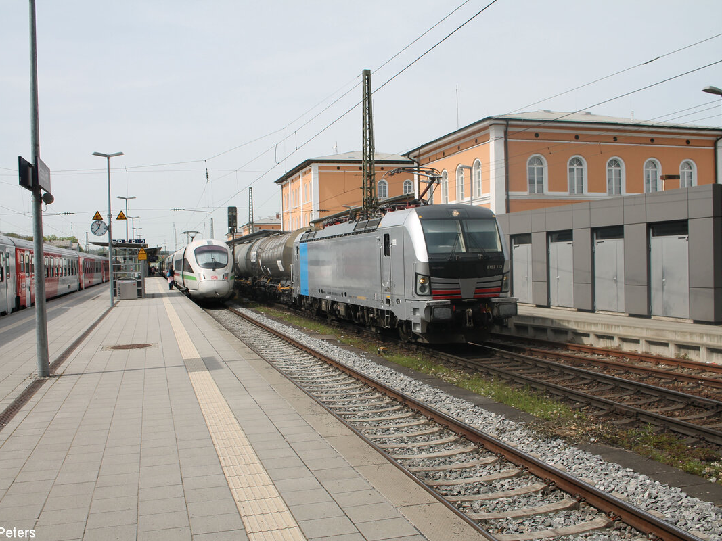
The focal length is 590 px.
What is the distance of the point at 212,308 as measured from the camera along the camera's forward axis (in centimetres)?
2753

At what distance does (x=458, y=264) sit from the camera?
1154 cm

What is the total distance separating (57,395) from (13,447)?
97.9 inches

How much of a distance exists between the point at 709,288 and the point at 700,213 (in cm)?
180

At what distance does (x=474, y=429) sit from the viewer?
20.2 feet

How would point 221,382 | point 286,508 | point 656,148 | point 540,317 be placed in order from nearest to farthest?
point 286,508
point 221,382
point 540,317
point 656,148

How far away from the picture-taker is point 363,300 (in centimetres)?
1443

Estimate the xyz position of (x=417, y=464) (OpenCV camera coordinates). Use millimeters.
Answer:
(541, 1872, 5649)

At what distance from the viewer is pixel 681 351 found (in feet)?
38.6

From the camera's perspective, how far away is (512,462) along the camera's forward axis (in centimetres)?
548

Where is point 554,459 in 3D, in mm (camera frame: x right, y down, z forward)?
(1858, 1815, 5614)

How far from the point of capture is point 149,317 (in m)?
20.1

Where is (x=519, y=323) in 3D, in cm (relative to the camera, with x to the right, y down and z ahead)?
(429, 144, 1585)

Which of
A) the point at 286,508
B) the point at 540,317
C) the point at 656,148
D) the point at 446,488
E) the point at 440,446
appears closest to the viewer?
the point at 286,508

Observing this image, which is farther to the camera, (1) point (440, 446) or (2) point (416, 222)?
(2) point (416, 222)

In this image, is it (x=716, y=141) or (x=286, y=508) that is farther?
(x=716, y=141)

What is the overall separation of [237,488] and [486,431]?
3.12m

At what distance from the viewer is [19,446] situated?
5.80m

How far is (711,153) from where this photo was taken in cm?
3294

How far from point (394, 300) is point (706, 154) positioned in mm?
28466

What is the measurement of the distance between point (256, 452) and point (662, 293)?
1308cm

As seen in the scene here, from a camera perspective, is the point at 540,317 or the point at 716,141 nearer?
the point at 540,317

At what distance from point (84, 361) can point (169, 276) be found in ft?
124
